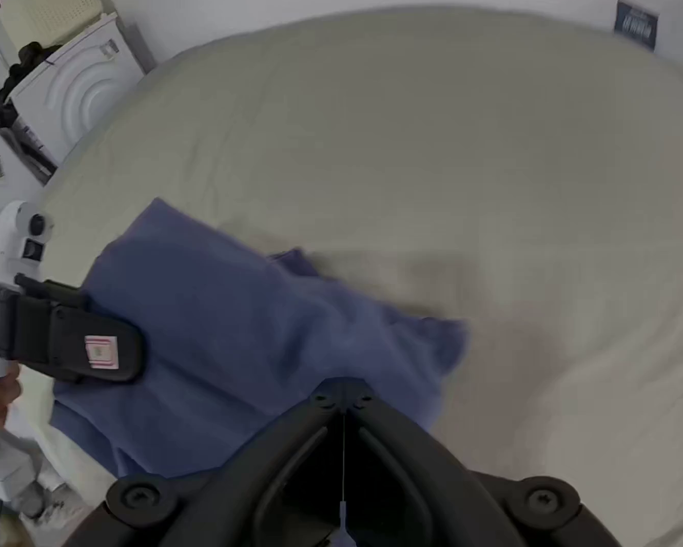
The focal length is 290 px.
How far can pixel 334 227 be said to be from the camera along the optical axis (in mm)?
222

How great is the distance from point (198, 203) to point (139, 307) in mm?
162

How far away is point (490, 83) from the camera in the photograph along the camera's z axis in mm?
285

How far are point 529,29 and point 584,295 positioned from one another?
0.646 m

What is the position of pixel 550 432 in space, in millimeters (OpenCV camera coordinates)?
(120, 96, 126)

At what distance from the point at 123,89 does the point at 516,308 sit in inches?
56.27

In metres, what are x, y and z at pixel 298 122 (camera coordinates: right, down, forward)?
(-0.052, -0.177, 0.311)

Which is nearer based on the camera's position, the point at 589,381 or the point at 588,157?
the point at 589,381

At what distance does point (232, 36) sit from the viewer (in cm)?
79.1

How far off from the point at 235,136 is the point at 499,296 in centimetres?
34.2

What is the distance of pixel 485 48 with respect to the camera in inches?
13.66

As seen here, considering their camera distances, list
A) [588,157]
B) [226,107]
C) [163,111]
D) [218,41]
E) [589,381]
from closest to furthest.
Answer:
[589,381] < [588,157] < [226,107] < [163,111] < [218,41]

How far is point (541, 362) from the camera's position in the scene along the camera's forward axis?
14.5cm

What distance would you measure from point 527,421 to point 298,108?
390 mm

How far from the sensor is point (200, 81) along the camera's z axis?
522mm

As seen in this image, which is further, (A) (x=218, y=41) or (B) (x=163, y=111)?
(A) (x=218, y=41)

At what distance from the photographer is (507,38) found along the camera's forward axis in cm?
36.7

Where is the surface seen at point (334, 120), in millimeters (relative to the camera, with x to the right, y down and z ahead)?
(-9, -171, 297)

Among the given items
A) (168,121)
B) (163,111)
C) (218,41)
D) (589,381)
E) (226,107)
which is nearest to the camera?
(589,381)

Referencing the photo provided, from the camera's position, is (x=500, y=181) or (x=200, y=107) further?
(x=200, y=107)

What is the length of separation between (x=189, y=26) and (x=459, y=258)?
133.3cm

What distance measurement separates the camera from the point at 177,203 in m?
0.288

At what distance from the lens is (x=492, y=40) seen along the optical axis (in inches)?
14.31
